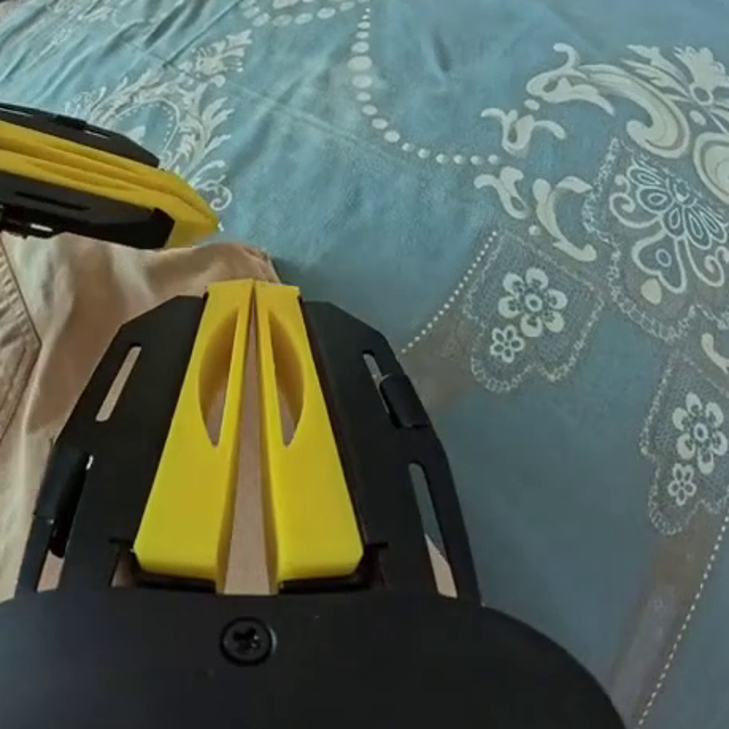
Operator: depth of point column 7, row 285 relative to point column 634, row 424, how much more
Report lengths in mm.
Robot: 42 millimeters
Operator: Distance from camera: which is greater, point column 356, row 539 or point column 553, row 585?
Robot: Point column 553, row 585
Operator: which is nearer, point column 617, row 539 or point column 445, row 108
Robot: Point column 617, row 539
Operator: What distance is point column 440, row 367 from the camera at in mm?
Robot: 266 millimeters
